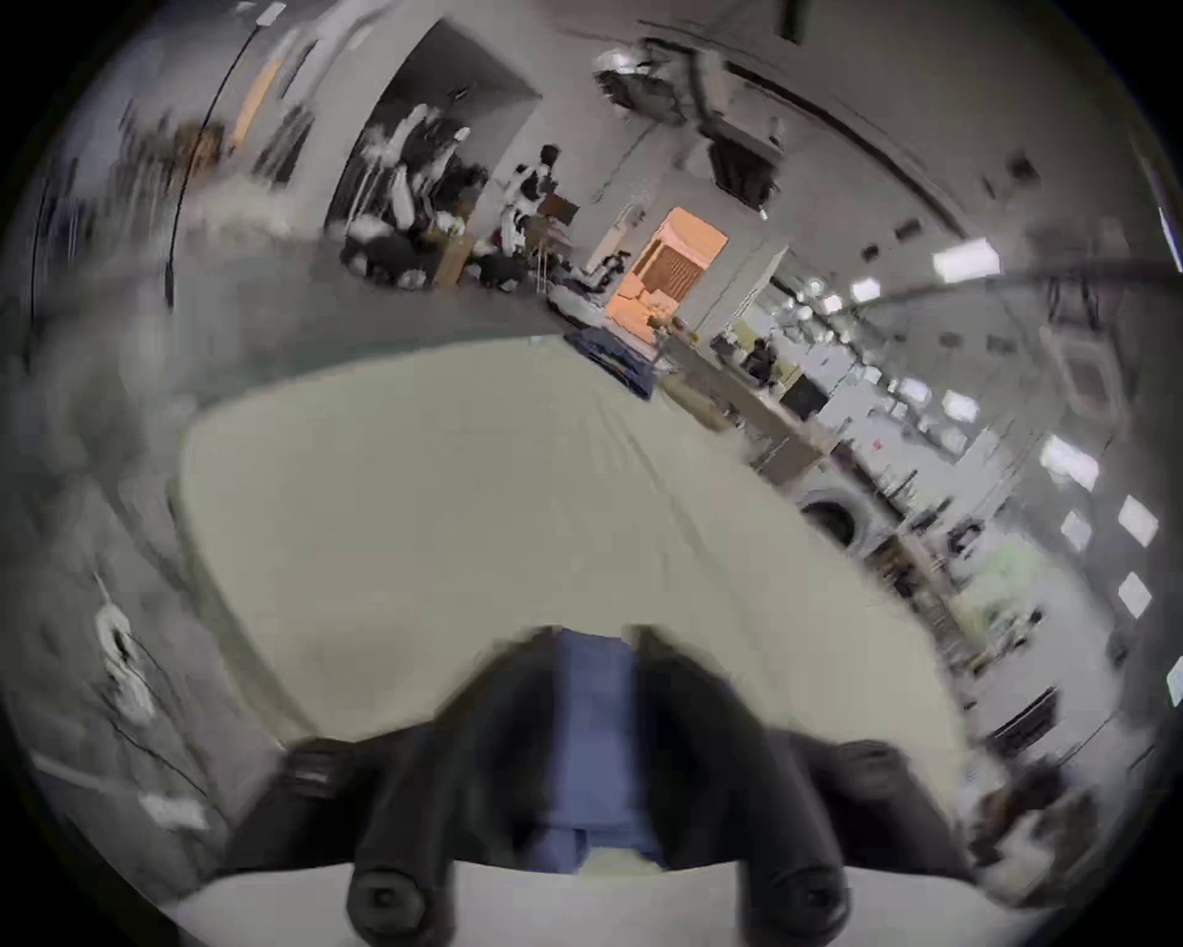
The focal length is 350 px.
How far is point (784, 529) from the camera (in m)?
0.80
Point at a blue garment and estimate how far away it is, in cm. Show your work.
Location: (601, 346)
Edge pixels: (579, 330), (653, 385)
Size in the image = sqrt((653 - 579)^2 + (385 - 330)^2) = 92 px
Real size: about 26.1 cm
Distance = focal length * real size / size in the image = 350 * 26.1 / 92 = 99.3 cm
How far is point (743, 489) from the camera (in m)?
0.84
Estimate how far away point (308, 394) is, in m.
0.30
